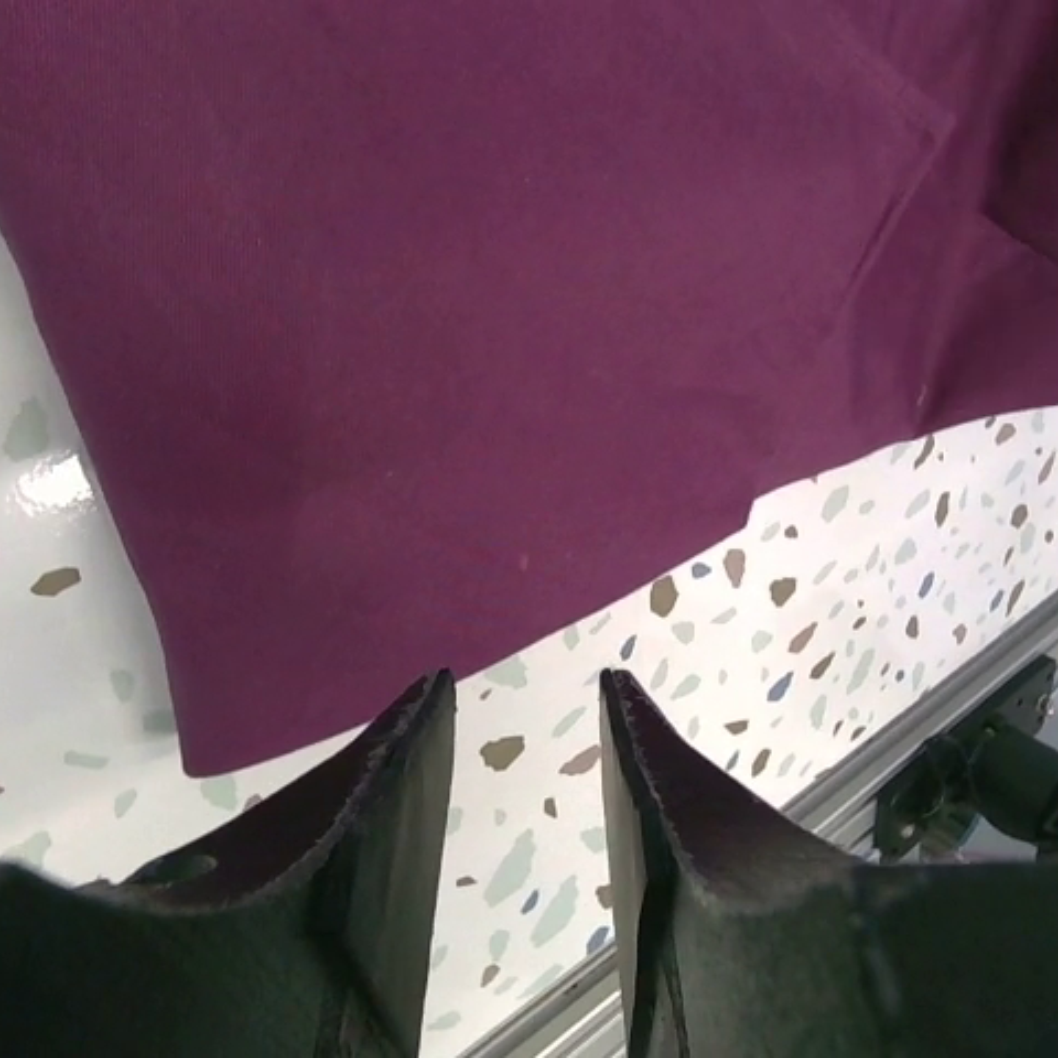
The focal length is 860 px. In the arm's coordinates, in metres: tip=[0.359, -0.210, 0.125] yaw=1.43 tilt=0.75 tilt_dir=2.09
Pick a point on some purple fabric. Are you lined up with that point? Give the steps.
Purple fabric: at (446, 309)
Spot straight below the gripper: (358, 542)
Offset right in the picture ~ 0.027 m
Offset up in the picture ~ 0.051 m
Picture right, in the arm's axes = (cos(yaw), sin(yaw)) = (cos(1.43), sin(1.43)) = (0.140, 0.990)
Picture up, in the arm's axes = (-sin(yaw), cos(yaw)) = (-0.990, 0.140)
Move = offset right * picture right + offset up * picture up = 0.027 * (0.140, 0.990) + 0.051 * (-0.990, 0.140) = (-0.047, 0.034) m
New position = tip + move = (0.359, -0.210) + (-0.047, 0.034) = (0.312, -0.176) m
Length of the move = sqrt((-0.047)**2 + 0.034**2) = 0.058 m
Lined up (within 0.02 m)? 0.058 >= 0.02, so no
